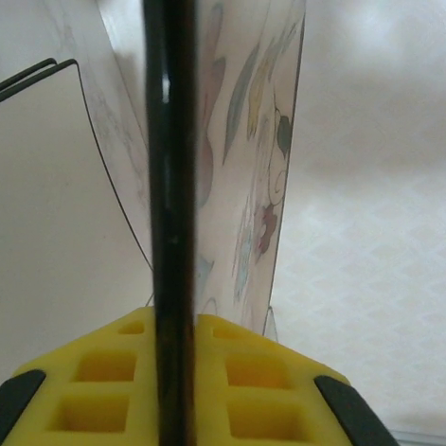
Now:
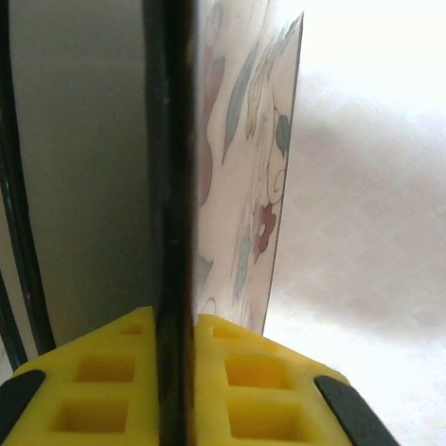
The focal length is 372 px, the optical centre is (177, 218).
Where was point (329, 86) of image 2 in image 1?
hidden
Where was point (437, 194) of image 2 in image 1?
[300, 154]
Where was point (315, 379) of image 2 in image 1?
on the gripper
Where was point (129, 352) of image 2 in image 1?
on the gripper
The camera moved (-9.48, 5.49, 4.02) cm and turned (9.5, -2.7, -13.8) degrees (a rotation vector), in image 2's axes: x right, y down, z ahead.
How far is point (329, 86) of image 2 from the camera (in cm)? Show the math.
Same point in image 1: hidden, so can't triangulate
Estimated depth: about 35.2 cm
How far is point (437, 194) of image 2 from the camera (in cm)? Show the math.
Same point in image 1: (300, 154)
Lens distortion: small
With the camera's turn undone = (300, 154) rotated by (-9.5, 2.7, 13.8) degrees = (323, 249)
Disparity in x = 323 - 437 = -114 px
Pixels from centre = 323 - 177 = 146 px
Depth = (focal length * move right - pixels from centre * move ahead) / disparity = (372 * (-9.48) - 146 * 4.02) / (-114) = (-3526.56 - 586.92) / (-114) = -4113.48 / (-114) = 36.1 cm
